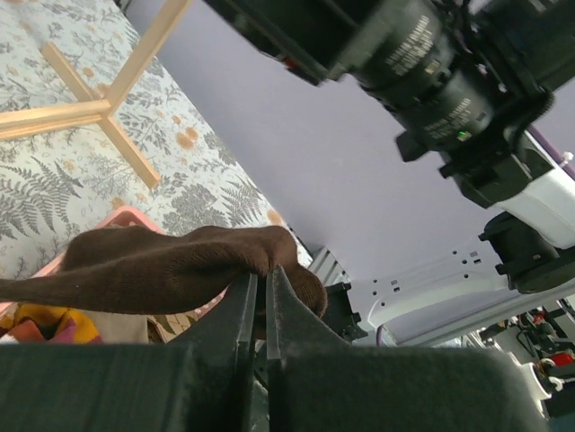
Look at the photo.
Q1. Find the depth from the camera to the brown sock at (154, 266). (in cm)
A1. 14.0 centimeters

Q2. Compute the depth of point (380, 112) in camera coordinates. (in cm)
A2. 76.9 centimeters

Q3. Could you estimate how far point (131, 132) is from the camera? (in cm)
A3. 63.3 centimeters

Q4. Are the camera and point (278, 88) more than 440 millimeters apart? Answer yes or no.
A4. Yes

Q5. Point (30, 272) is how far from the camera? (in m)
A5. 0.398 meters

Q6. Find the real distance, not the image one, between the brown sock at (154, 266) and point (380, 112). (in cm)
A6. 70.6 centimeters

